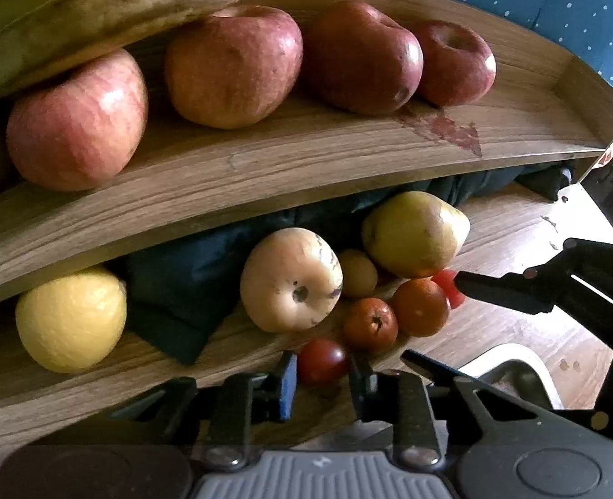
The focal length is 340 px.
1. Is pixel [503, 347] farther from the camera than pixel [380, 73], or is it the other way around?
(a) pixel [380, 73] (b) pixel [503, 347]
b
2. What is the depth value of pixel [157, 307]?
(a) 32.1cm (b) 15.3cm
b
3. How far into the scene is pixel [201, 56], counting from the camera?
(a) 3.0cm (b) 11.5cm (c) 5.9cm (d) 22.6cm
b
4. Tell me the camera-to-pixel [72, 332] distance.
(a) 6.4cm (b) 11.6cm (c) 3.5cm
b
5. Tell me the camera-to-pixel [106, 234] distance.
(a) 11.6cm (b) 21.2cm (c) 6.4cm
a
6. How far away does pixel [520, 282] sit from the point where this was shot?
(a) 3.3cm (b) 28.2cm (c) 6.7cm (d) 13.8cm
d
